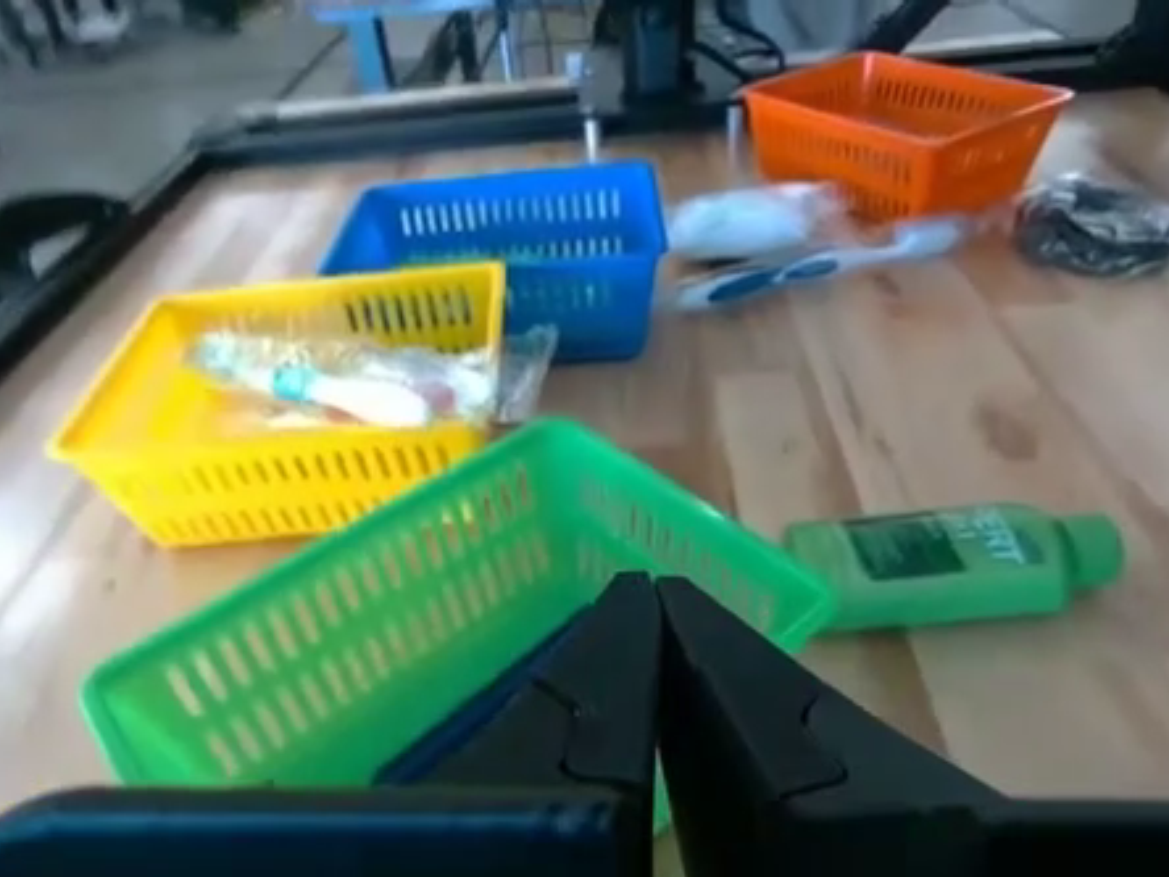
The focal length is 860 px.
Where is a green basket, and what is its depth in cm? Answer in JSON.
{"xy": [290, 686], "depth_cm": 23.8}
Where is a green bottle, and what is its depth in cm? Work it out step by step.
Location: (993, 562)
Endpoints: (950, 508), (961, 621)
Span in the image = sqrt((961 - 950)^2 + (621 - 508)^2) = 114 px
Real span ≈ 3.5 cm
Depth = focal length * real span / span in the image = 860 * 3.5 / 114 = 26.4 cm
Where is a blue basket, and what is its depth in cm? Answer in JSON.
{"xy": [564, 222], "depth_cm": 45.3}
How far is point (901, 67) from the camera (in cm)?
54.0
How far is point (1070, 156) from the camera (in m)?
0.543
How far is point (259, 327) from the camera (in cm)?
36.6
